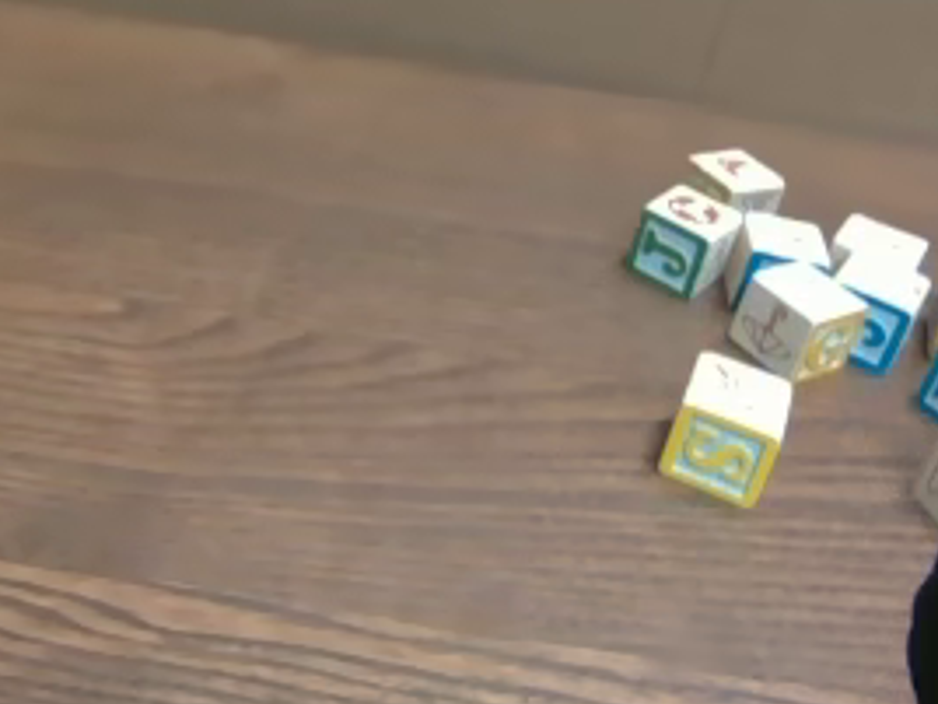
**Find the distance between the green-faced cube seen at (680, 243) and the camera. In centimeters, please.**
43.7

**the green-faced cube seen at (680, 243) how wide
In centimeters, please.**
3.4

